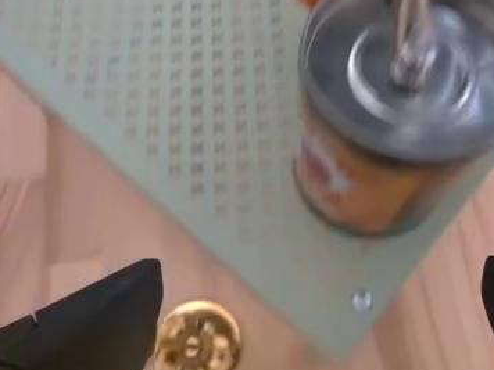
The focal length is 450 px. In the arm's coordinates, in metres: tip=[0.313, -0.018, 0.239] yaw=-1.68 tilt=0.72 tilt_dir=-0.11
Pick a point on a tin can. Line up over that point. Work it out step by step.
Tin can: at (392, 136)
Where the gripper would land: (307, 320)
Error right in the image ≈ 0.023 m
Error up in the image ≈ 0.046 m
Image right, in the arm's axes = (cos(yaw), sin(yaw)) = (cos(-1.68), sin(-1.68)) = (-0.109, -0.994)
Image up, in the arm's axes = (-sin(yaw), cos(yaw)) = (0.994, -0.109)
Move = error right * image right + error up * image up = 0.023 * (-0.109, -0.994) + 0.046 * (0.994, -0.109) = (0.043, -0.028) m
Target = tip + move = (0.313, -0.018) + (0.043, -0.028) = (0.356, -0.046) m
Length of the move = sqrt(0.043^2 + (-0.028)^2) = 0.051 m
Already lined up (within 0.02 m)? 0.051 >= 0.02, so no
